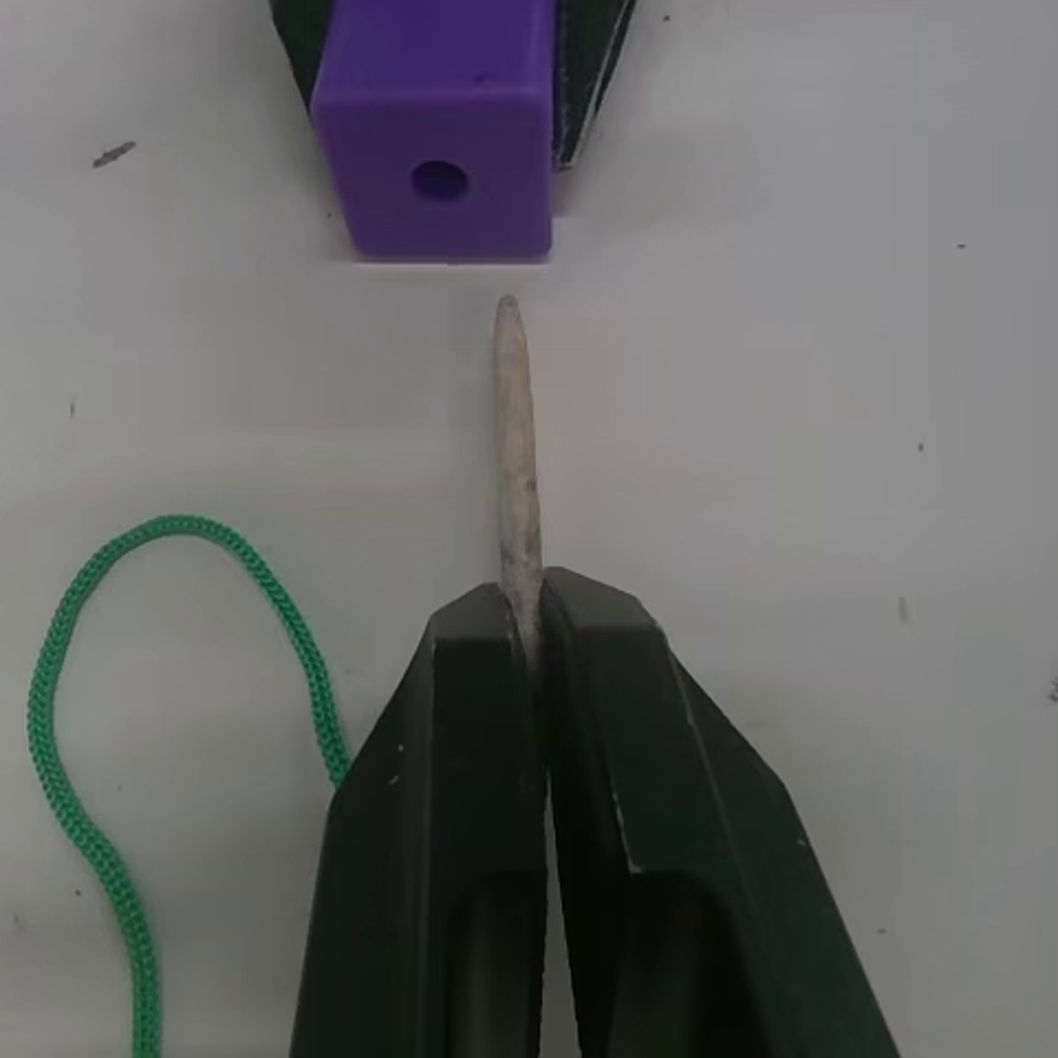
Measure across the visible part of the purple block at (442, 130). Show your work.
Real span ≈ 2.9 cm
Endpoints: (313, 128), (551, 132)
Apparent span = √((551 − 313)² + (132 − 128)²) = 238 px
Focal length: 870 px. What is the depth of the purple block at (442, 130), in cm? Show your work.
Depth = focal length × real span / apparent span = 870 × 2.9 / 238 = 10.6 cm
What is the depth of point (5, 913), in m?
0.101
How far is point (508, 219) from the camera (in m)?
0.117
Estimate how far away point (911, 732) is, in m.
0.098
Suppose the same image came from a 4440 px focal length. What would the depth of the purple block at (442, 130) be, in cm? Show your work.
Depth = focal length × real span / apparent span = 4440 × 2.9 / 238 = 54.1 cm
